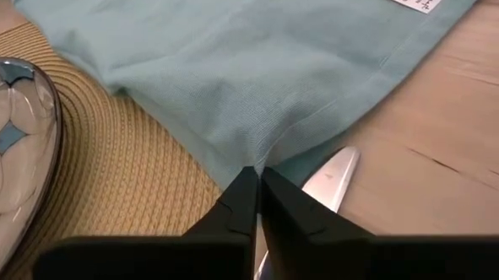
Prompt: How long is a straight line from the fingertips to the cloth seen at (257, 59)? In meters, please. Number only.
Response: 0.075

Prompt: depth of the patterned bowl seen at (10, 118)
In meters, please. Number only.
Response: 0.190

Prompt: Is the patterned bowl located on the left relative to the gripper in this image?
Response: yep

